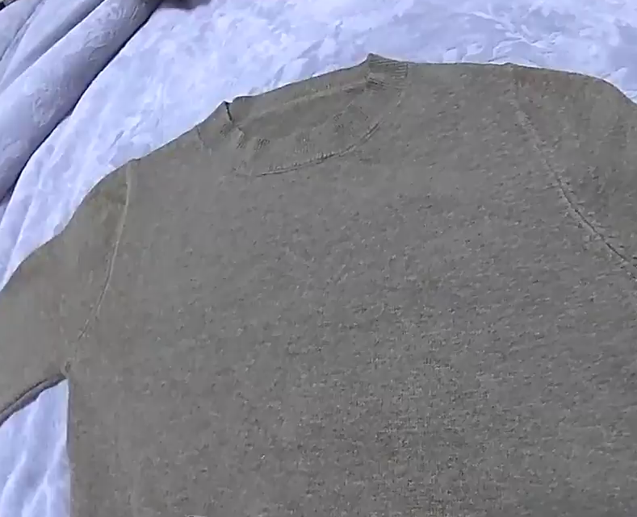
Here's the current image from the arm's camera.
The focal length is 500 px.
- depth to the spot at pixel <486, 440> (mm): 229
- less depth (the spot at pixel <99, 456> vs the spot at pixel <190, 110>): spot at pixel <99, 456>
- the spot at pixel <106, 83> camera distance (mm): 566
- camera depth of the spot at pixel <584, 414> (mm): 220
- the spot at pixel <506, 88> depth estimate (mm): 331
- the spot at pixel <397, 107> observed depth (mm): 353
